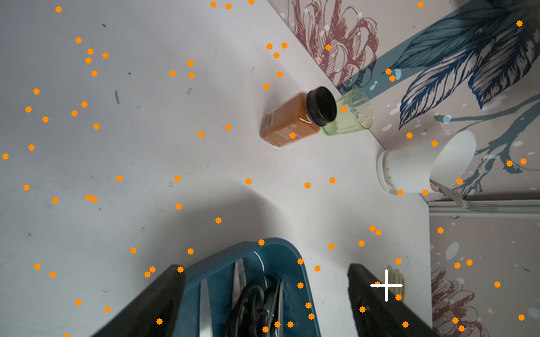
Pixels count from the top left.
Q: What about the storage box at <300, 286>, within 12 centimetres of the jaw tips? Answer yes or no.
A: no
